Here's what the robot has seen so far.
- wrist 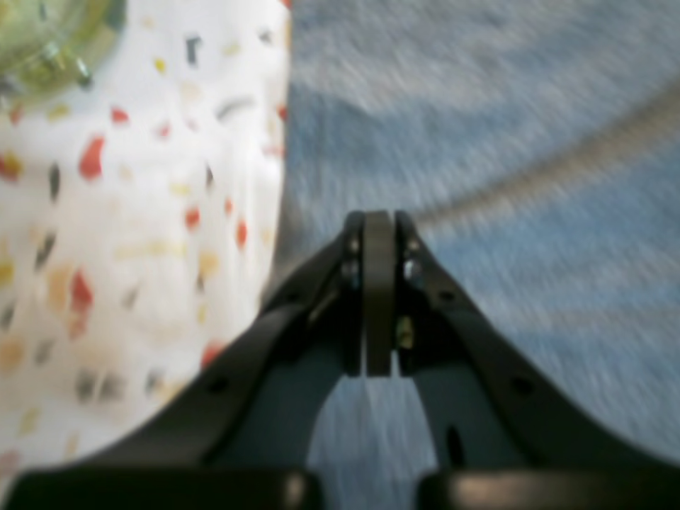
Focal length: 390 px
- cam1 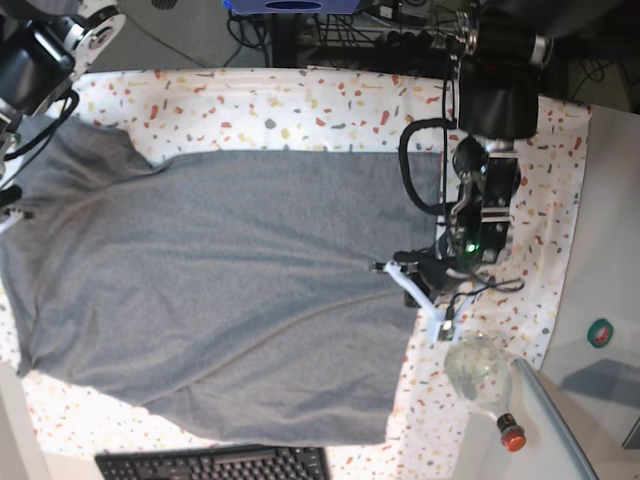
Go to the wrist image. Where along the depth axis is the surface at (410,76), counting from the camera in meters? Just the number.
0.169
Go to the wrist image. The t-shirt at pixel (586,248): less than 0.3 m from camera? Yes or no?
Yes
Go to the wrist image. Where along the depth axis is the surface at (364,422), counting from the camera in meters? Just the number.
0.157
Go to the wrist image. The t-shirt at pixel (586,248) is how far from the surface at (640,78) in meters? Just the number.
0.083
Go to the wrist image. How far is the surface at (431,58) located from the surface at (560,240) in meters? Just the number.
0.098
